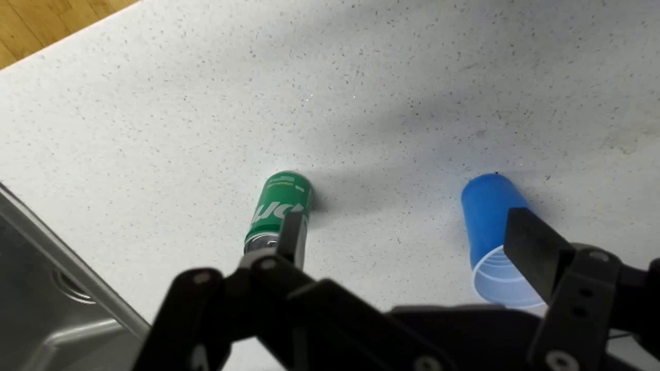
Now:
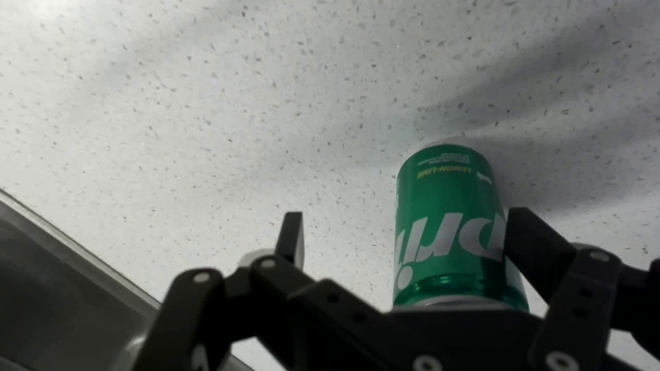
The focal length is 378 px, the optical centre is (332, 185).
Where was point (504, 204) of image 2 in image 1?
[323, 210]
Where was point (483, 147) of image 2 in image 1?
[308, 176]
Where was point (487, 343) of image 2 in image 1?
on the gripper
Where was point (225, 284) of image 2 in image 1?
on the gripper
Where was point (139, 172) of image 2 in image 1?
[107, 176]
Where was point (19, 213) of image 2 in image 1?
[5, 200]
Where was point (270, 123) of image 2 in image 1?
[194, 154]
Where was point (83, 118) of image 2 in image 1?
[78, 140]
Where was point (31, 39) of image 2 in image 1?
[58, 94]
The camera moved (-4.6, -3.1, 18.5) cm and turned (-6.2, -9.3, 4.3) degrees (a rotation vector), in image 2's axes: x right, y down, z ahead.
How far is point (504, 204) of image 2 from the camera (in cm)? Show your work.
In image 1: (323, 210)
Lens distortion: small
With the camera's turn undone = (323, 210) rotated by (6.2, 9.3, -4.3) degrees = (385, 167)
Shift in x = 385 − 504 = -119 px
Pixels from centre = 385 − 332 = 53 px
Depth = (focal length × move right − pixels from centre × move ahead) ÷ shift = (378 × (-4.6) − 53 × 18.5) ÷ (-119) = (-1738.8 − 980.5) ÷ (-119) = -2719.3 ÷ (-119) = 22.9 cm
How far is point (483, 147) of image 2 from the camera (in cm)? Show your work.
In image 1: (308, 176)
Lens distortion: small
With the camera's turn undone = (308, 176) rotated by (6.2, 9.3, -4.3) degrees = (367, 134)
Shift in x = 367 − 483 = -116 px
Pixels from centre = 367 − 332 = 35 px
Depth = (focal length × move right − pixels from centre × move ahead) ÷ shift = (378 × (-4.6) − 35 × 18.5) ÷ (-116) = (-1738.8 − 647.5) ÷ (-116) = -2386.3 ÷ (-116) = 20.6 cm
